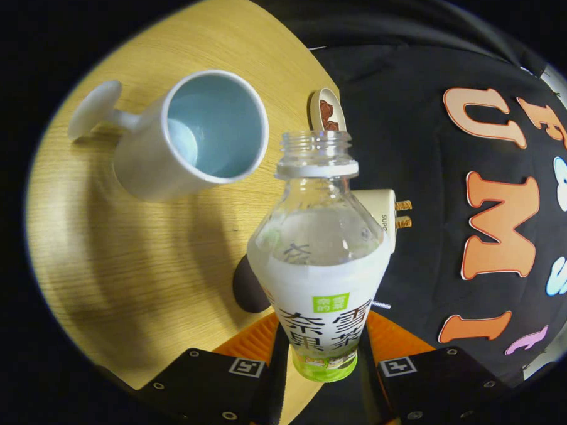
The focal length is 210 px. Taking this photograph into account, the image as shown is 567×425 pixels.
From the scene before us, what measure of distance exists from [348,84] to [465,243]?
0.741m

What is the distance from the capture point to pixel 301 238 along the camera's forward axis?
2.76 inches

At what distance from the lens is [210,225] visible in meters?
0.203

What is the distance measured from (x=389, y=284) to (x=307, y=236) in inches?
23.26

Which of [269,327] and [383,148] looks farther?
[383,148]

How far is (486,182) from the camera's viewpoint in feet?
1.191

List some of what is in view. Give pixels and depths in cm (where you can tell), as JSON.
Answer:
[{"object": "cream plug adapter", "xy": [385, 213], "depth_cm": 29.3}, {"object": "clear plastic bottle", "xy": [319, 260]}, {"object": "small round coaster", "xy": [327, 110]}, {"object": "wooden table", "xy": [130, 254]}, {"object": "white cup", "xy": [193, 138]}]

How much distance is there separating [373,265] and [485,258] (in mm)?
615

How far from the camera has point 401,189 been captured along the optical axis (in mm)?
511

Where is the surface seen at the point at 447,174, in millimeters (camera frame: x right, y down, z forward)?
(450, -136, 436)

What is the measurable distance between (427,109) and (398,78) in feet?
0.630

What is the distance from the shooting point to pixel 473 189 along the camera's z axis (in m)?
0.390

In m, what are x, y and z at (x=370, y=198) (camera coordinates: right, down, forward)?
(0.139, -0.027, 0.312)

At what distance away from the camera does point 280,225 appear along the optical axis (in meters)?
0.076

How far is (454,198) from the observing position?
42.3 cm

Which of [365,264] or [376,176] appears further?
[376,176]

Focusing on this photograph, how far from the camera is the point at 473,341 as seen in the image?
1.067 ft

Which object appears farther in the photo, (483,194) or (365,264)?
(483,194)
